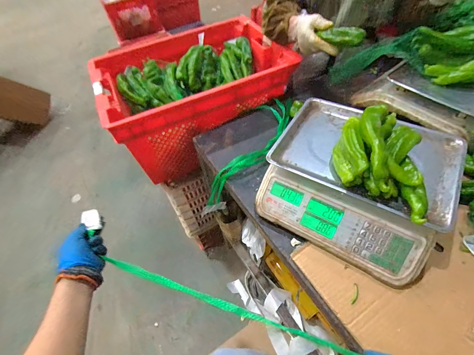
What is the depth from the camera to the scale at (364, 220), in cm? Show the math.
Opposite edges: (266, 155), (458, 207)
Actual span across the view ~ 42.9 cm
Span in pixels = sqrt((458 - 266)**2 + (207 - 155)**2) = 199 px
Focal length ~ 250 px
Depth = focal length * actual span / span in pixels = 250 * 42.9 / 199 = 53.9 cm
